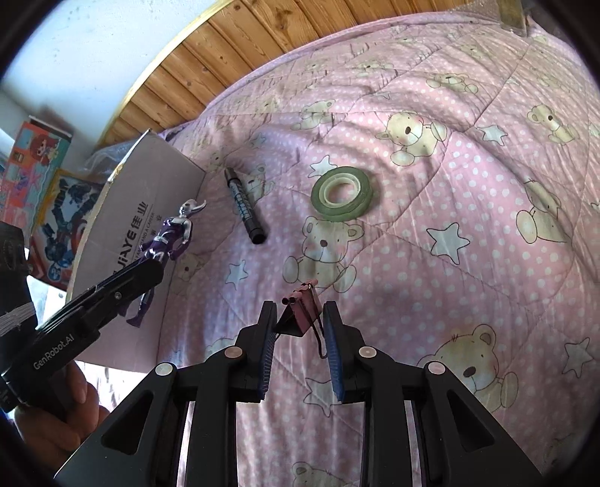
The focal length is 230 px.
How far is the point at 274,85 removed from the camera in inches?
14.18

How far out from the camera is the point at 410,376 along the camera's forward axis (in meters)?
0.067

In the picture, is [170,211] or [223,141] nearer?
[170,211]

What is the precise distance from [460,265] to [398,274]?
0.041 metres

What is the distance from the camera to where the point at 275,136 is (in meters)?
0.265

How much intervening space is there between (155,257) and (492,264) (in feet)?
0.742

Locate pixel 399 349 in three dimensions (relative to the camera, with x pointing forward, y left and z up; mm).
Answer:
(115, -59, -59)

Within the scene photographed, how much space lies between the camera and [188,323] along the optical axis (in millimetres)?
215

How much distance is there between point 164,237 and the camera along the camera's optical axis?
0.154 meters

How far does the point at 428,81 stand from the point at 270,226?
24.1 cm

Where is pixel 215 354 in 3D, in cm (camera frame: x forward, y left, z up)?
(7.6, 3.0, -4.0)

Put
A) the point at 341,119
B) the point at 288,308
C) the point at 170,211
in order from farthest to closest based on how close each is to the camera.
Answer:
the point at 170,211 → the point at 341,119 → the point at 288,308

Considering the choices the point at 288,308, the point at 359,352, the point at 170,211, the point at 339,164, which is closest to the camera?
the point at 359,352

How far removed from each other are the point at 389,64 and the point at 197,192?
1.109ft

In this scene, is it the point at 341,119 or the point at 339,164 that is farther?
the point at 341,119

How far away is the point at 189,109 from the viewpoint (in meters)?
0.538

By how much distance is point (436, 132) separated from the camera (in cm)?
14.6

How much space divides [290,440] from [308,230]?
0.531 feet

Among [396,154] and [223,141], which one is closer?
[396,154]

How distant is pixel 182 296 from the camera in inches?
9.39

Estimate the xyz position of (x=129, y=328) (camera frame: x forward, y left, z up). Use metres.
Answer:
(0.202, 0.192, -0.092)

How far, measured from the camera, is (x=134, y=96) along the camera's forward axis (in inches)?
17.81

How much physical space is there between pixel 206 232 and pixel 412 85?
0.296 meters
